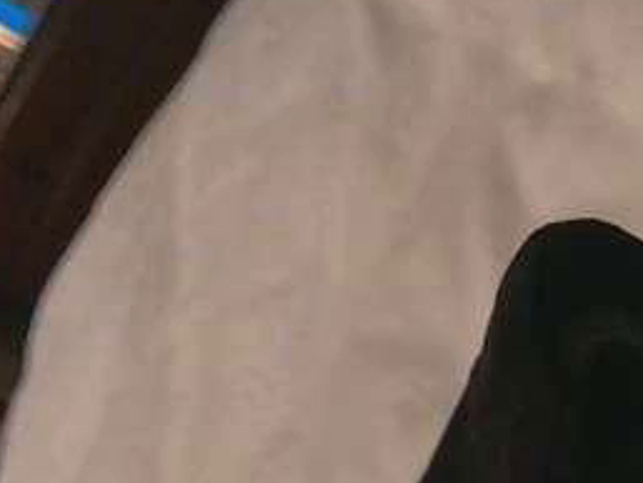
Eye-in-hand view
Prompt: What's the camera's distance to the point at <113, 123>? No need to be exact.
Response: approximately 305 cm

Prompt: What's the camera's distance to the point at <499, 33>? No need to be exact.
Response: approximately 46 cm

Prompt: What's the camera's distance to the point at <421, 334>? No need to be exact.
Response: approximately 37 cm

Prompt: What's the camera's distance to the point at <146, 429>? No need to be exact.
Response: approximately 63 cm

